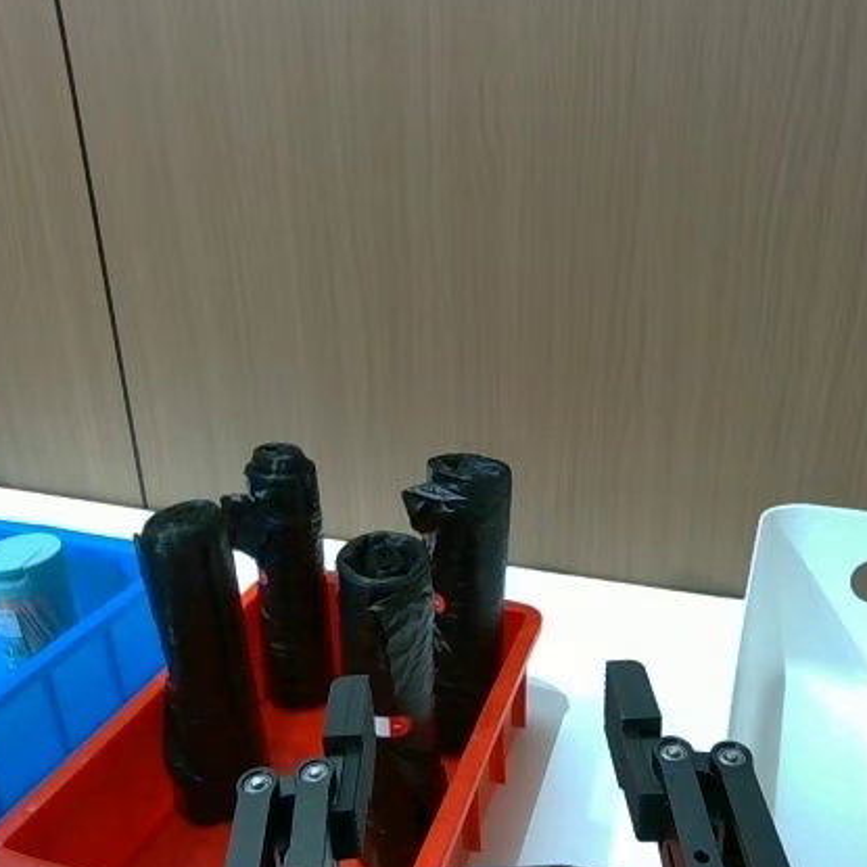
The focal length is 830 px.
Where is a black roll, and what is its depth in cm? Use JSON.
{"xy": [212, 723], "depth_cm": 39.4}
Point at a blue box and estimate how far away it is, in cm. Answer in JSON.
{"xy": [3, 723], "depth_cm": 41.3}
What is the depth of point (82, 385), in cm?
74.1
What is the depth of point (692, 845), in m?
0.12
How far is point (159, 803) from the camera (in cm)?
41.1
